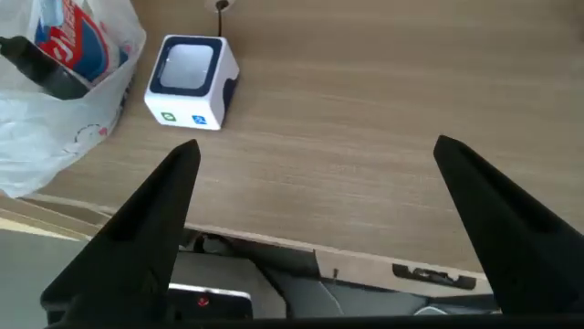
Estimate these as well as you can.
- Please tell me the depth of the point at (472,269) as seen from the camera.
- 287 millimeters.
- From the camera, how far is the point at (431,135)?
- 344 millimeters.
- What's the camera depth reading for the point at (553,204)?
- 307 millimeters.
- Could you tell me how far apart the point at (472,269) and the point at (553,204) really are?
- 115 millimeters.
